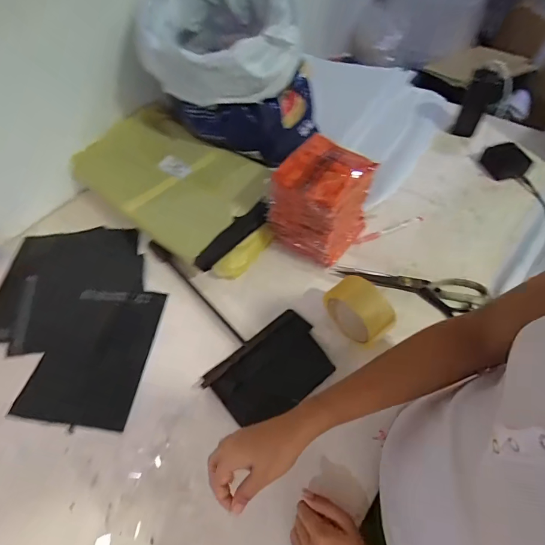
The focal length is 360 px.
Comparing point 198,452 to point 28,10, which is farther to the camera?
point 28,10

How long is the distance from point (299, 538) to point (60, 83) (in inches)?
50.83

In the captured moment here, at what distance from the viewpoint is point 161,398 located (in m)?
0.531

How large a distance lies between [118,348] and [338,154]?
52.7cm

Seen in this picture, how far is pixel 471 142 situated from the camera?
2.626 ft

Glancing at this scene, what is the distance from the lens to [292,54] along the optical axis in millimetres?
602

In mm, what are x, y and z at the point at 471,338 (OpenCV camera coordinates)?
(212, 71, 381)

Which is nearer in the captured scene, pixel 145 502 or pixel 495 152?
pixel 145 502

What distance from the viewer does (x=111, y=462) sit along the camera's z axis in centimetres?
49.1

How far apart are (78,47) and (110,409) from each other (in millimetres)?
968

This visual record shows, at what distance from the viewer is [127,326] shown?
67.7 cm

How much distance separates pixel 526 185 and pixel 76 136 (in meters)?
1.299

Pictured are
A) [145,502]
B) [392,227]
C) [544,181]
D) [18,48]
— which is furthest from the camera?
[18,48]

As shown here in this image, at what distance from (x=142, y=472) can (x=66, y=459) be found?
122 millimetres

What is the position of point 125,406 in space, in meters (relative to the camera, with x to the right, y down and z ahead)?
(-0.272, 0.249, 0.660)

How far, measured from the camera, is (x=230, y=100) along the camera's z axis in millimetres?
638

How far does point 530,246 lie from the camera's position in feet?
2.778

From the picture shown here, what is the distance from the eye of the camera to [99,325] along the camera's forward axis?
2.156 ft

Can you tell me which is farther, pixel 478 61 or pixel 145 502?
pixel 478 61

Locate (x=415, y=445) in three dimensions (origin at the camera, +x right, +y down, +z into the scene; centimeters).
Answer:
(15.7, 19.0, 39.2)

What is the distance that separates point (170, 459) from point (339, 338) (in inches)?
11.55

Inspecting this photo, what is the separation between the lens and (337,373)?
0.530 m

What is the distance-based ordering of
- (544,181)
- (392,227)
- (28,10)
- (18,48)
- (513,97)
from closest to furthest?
(392,227), (544,181), (28,10), (18,48), (513,97)
